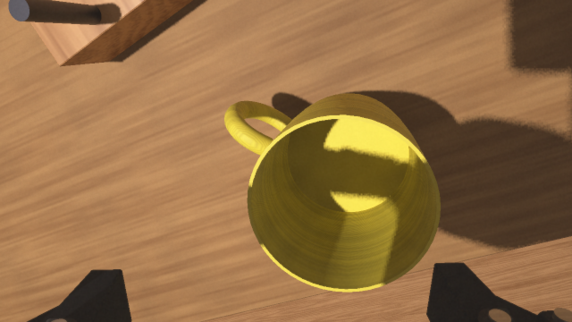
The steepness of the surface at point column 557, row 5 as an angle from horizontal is 0°.
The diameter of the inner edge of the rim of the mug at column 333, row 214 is 8 cm.
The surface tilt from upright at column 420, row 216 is 1°.
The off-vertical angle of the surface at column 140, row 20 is 0°.
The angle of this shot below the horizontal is 70°.
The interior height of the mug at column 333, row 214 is 8 cm.
